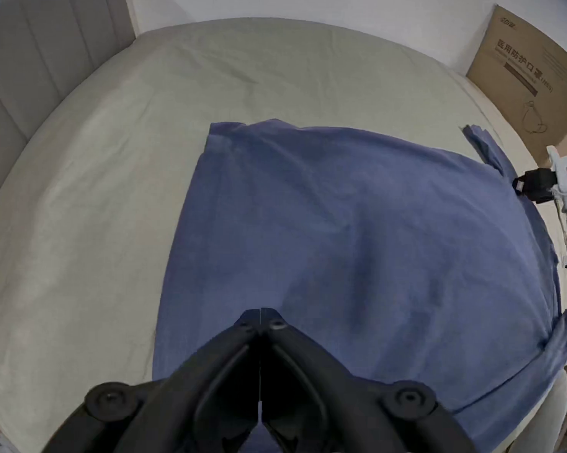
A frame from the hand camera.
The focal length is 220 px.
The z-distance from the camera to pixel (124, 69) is 31 centimetres.
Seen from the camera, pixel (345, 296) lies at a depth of 16 centimetres.
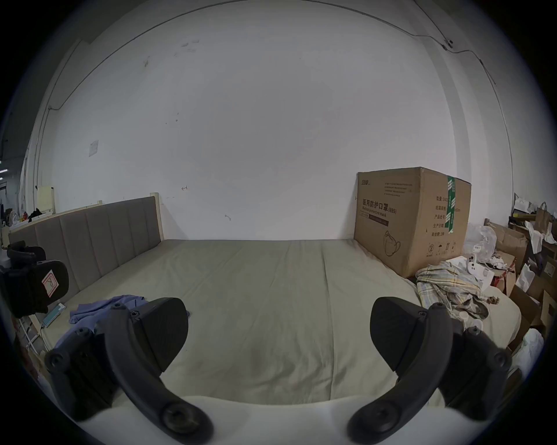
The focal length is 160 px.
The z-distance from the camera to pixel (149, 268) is 65 centimetres.
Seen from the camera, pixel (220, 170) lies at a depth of 104 centimetres.
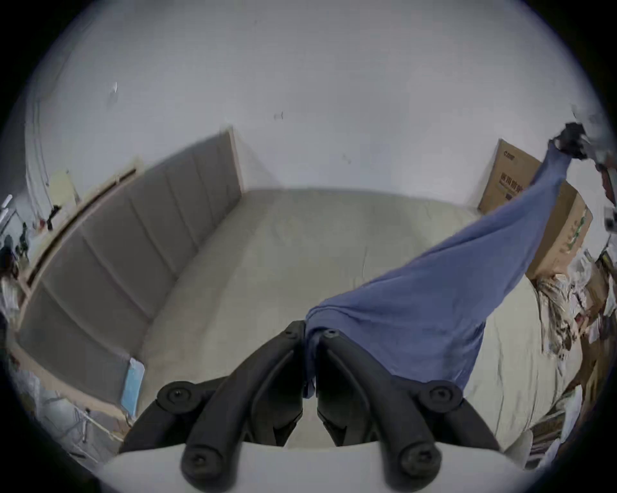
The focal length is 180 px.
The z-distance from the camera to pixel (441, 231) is 66 centimetres.
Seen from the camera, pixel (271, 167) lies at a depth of 90 centimetres.
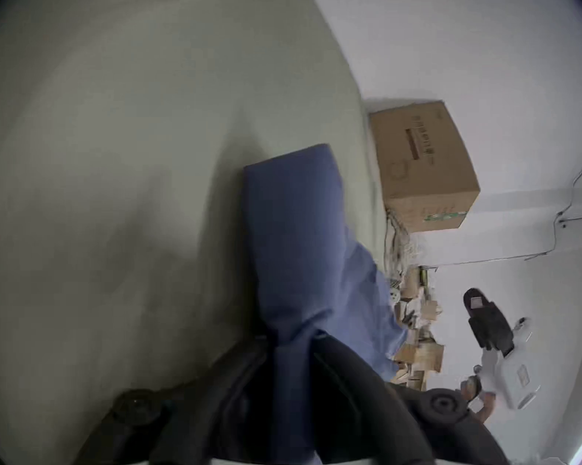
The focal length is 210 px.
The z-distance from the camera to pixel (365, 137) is 61 centimetres.
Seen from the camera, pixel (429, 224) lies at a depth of 108 centimetres.
